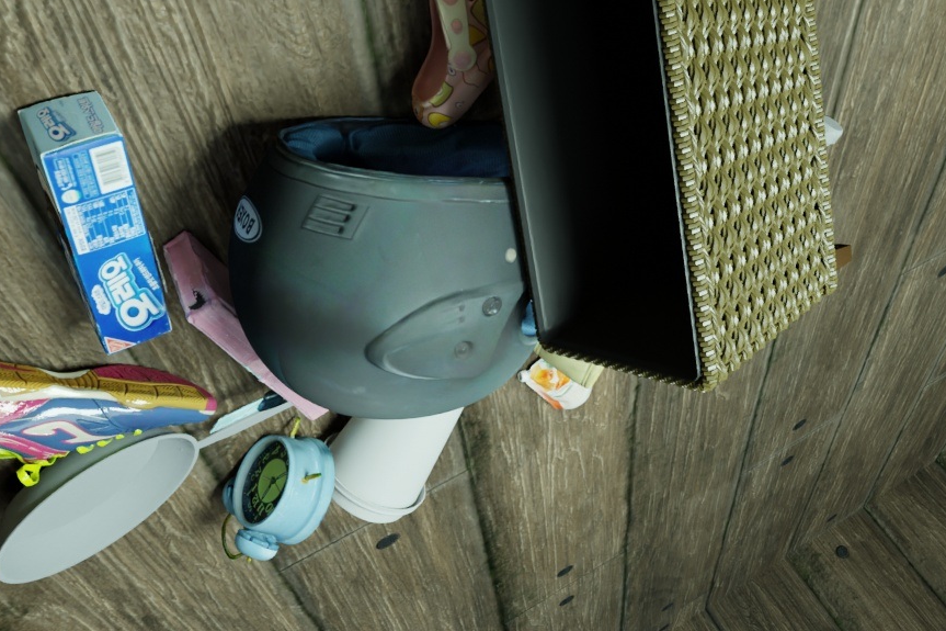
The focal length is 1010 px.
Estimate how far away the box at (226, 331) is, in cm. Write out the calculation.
Endpoints: (178, 233), (311, 420)
True size ≈ 20.9 cm
Apparent size = √((311 − 178)² + (420 − 233)²) = 229 px
Depth = focal length × true size ÷ apparent size = 1010 × 20.9 ÷ 229 = 92.2 cm
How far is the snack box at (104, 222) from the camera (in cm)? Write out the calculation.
Endpoints: (59, 96), (149, 340)
True size ≈ 20.0 cm
Apparent size = √((149 − 59)² + (340 − 96)²) = 260 px
Depth = focal length × true size ÷ apparent size = 1010 × 20.0 ÷ 260 = 77.7 cm
